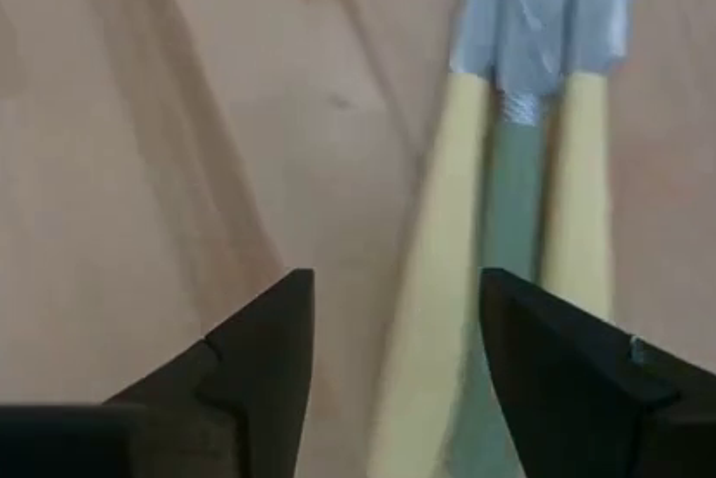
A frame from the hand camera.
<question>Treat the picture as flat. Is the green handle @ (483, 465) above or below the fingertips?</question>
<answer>below</answer>
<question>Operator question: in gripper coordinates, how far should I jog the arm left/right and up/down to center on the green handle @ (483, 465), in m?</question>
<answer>right: 0.028 m, down: 0.066 m</answer>
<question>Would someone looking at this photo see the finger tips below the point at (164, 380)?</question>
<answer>no</answer>
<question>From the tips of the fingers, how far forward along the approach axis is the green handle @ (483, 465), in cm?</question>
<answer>2.0 cm</answer>
